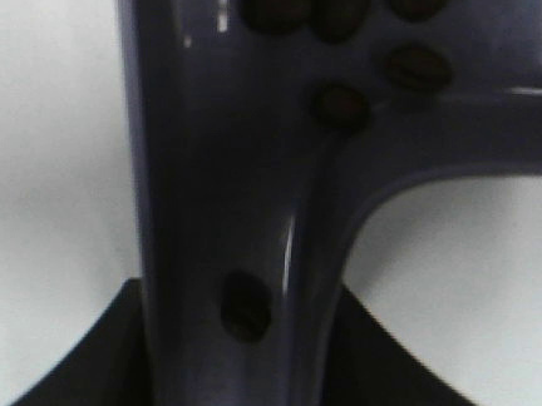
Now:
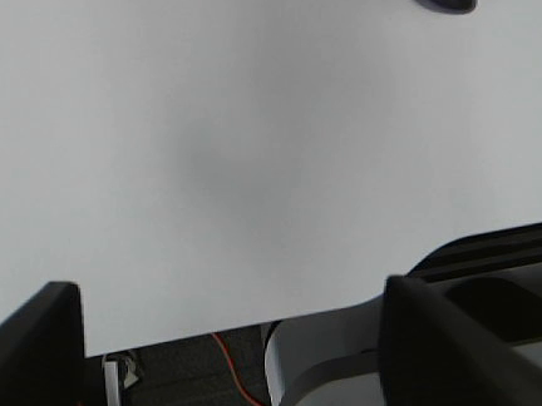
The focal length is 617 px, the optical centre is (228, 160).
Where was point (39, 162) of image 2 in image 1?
out of view
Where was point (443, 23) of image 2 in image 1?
out of view
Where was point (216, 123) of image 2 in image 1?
out of view
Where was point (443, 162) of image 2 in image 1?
out of view
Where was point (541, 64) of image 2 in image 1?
out of view
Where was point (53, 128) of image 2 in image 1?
out of view
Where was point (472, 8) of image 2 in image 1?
out of view
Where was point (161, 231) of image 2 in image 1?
out of view
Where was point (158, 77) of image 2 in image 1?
out of view
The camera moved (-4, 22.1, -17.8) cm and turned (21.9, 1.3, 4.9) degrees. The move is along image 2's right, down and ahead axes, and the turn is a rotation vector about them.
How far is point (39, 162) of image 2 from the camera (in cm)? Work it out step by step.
Same point in image 1: out of view, so can't triangulate
Depth by eye: about 30.8 cm
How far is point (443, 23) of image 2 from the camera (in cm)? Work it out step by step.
Same point in image 1: out of view, so can't triangulate
Depth by eye: about 29.5 cm
